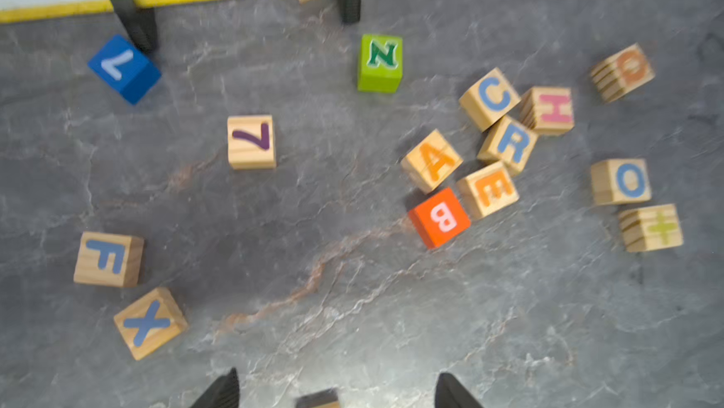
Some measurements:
Query: Hey, can you tell me if the orange block @ 440,220 is wider than 3 inches?
(1) No (2) Yes
Result: 1
Query: Would the green block @ 382,48 be too wide for fingers opened to 0.52 inches?
(1) Yes (2) No
Result: 1
Query: Along the camera's axes, how far is it from the green block @ 382,48 to the orange block @ 440,220 in each of left/right, up/down and forward/back?
(1) right by 1.5 inches / up by 4.4 inches / back by 0.2 inches (2) left by 1.5 inches / up by 4.4 inches / back by 0.2 inches (3) right by 1.5 inches / down by 4.4 inches / back by 0.2 inches (4) left by 1.5 inches / down by 4.4 inches / back by 0.2 inches
Result: 3
